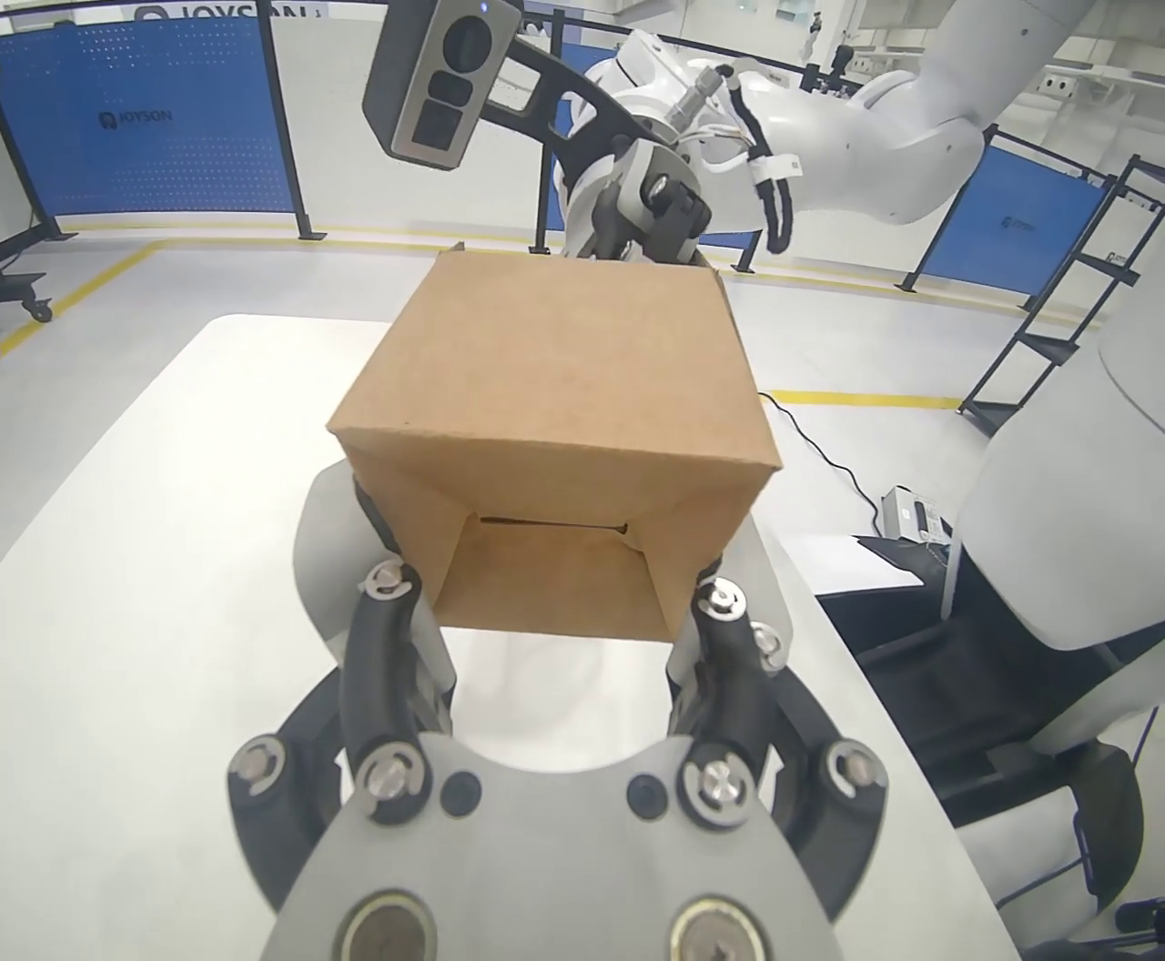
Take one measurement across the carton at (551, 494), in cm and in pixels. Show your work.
Real size ≈ 10.2 cm
Opposite edges: (542, 631), (567, 261)
Size in pixels = sqrt((567 - 542)^2 + (631 - 261)^2) = 371 px
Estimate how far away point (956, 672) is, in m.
0.558
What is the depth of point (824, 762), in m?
0.070
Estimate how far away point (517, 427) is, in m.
0.076
